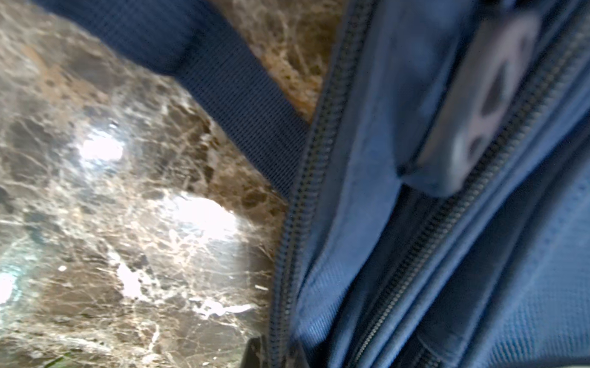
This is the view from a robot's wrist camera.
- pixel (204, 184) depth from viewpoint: 11.1 centimeters
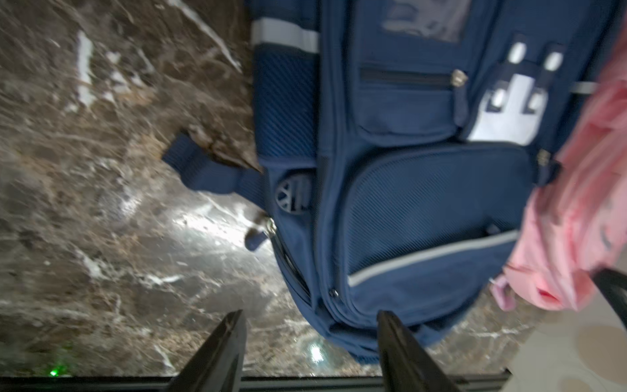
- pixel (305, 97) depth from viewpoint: 14.4 centimeters
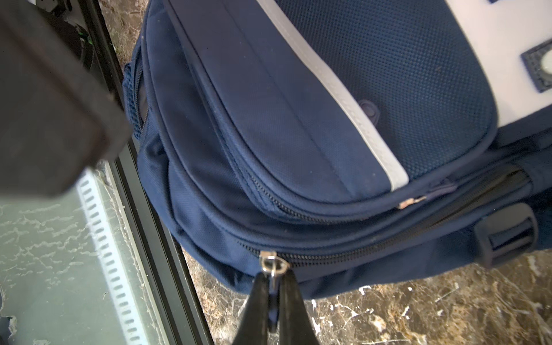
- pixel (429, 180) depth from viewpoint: 9.1 centimeters
